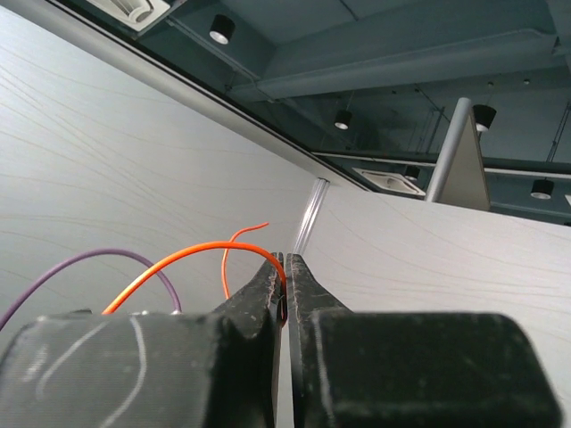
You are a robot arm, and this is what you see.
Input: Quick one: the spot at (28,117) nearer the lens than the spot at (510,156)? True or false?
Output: true
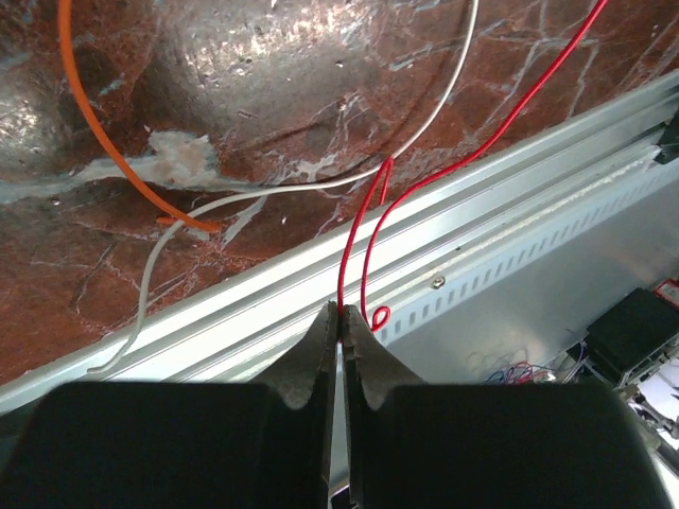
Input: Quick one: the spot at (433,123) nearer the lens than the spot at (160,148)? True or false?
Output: false
